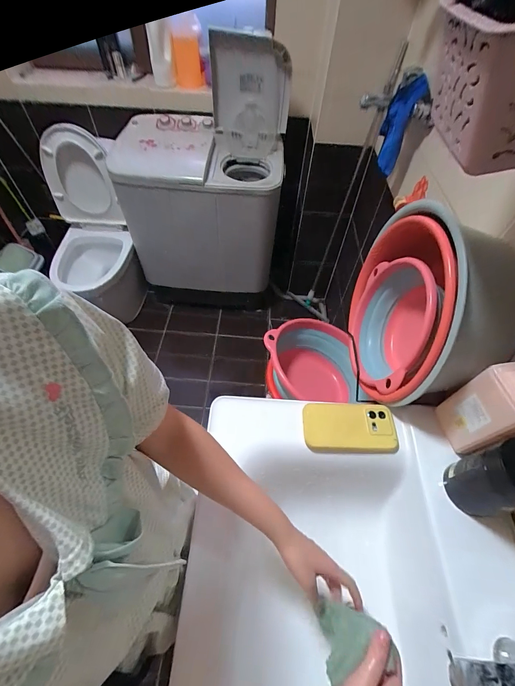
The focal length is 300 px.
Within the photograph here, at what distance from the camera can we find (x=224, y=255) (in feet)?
5.531

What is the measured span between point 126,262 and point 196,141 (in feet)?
2.582

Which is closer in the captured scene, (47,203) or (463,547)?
(463,547)

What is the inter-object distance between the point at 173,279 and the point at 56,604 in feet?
5.827

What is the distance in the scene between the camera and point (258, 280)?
184.2 cm

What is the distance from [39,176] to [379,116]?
1772 millimetres

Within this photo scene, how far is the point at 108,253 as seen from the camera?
1.777 metres

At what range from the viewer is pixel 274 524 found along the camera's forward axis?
0.408 meters

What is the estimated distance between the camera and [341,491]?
55.5 centimetres

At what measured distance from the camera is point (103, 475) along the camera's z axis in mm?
255

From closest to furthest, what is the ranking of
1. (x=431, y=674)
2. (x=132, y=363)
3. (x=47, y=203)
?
(x=132, y=363) → (x=431, y=674) → (x=47, y=203)

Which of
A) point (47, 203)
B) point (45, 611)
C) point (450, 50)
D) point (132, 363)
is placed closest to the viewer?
point (45, 611)

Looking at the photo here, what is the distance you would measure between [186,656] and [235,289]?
1.656 meters

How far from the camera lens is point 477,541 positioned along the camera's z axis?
1.495 ft

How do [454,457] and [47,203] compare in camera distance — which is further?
[47,203]

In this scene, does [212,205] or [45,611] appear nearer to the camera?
[45,611]

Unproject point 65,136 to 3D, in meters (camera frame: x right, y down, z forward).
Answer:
(-0.891, -0.959, 1.389)

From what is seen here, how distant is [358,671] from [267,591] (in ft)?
0.650

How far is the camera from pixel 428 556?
47.7 cm

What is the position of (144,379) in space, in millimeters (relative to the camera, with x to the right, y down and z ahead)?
(-108, 35, 285)

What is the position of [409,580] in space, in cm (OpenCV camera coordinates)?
(24.0, 37.4, 47.3)

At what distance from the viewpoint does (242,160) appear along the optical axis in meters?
1.476

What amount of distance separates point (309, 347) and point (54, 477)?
3.069 feet
